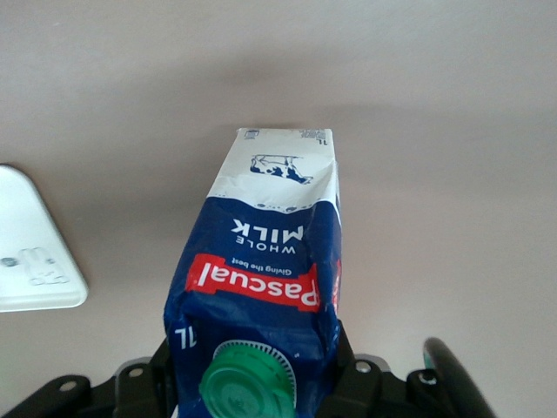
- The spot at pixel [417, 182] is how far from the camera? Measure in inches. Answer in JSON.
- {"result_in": 14.3}
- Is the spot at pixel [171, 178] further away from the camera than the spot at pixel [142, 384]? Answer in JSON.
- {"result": true}
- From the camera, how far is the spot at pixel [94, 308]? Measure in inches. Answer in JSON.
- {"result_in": 20.0}
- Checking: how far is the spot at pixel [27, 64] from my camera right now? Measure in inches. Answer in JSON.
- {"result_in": 13.6}
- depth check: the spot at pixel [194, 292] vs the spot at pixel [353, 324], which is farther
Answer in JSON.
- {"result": "spot at pixel [353, 324]"}
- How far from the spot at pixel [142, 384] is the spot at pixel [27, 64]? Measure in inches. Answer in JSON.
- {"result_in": 15.1}
